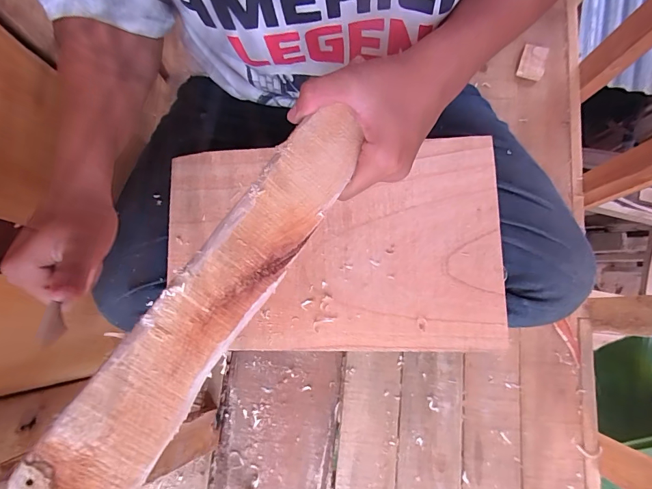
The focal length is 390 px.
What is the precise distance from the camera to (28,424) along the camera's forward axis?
0.413 m

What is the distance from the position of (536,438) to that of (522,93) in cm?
56.4

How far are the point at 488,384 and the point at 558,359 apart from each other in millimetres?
112

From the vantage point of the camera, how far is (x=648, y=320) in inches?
19.05

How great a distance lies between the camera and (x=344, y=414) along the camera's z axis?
0.573 metres

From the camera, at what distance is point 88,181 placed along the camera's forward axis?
0.310m

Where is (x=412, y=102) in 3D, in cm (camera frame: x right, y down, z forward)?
(6.0, -9.8, 26.7)

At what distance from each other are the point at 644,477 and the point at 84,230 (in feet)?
2.197

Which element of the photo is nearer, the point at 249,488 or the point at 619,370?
the point at 249,488

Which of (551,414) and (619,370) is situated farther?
(619,370)

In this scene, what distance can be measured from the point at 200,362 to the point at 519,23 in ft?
1.134

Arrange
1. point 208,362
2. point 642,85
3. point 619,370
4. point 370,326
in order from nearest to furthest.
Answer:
point 208,362 < point 370,326 < point 619,370 < point 642,85

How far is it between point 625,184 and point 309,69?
48.6cm

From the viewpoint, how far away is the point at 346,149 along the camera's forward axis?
0.276m

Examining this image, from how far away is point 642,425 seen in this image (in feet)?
2.894

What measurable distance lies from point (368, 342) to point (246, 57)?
11.50 inches

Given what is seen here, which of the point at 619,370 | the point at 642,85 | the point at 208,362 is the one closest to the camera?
the point at 208,362

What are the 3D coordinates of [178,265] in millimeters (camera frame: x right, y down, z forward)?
(-152, 22, 397)

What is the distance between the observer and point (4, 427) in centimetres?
38.4

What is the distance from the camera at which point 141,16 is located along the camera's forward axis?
0.353 meters

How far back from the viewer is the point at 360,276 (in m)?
0.374

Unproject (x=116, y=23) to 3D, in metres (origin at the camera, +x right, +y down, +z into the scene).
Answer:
(-0.188, -0.198, 0.346)
